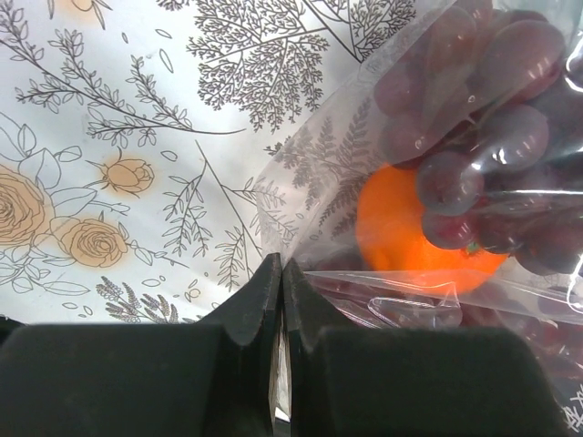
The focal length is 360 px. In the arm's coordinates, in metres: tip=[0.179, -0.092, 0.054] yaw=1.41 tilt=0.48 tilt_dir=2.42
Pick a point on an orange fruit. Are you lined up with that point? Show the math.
Orange fruit: at (393, 245)
Spot straight below the gripper: (260, 221)
Gap right in the picture ~ 0.044 m
Gap up in the picture ~ 0.011 m, ignoring height (the point only appears below the landing spot because of the viewpoint)
Picture right, in the arm's axes = (cos(yaw), sin(yaw)) = (cos(1.41), sin(1.41)) = (0.160, 0.987)
Picture up, in the arm's axes = (-sin(yaw), cos(yaw)) = (-0.987, 0.160)
Move = gap right * picture right + gap up * picture up = 0.044 * (0.160, 0.987) + 0.011 * (-0.987, 0.160) = (-0.004, 0.045) m
New position = tip + move = (0.179, -0.092) + (-0.004, 0.045) = (0.175, -0.047) m
Distance to move = sqrt((-0.004)**2 + 0.045**2) = 0.045 m
Lined up (within 0.02 m)? 0.045 >= 0.02, so no
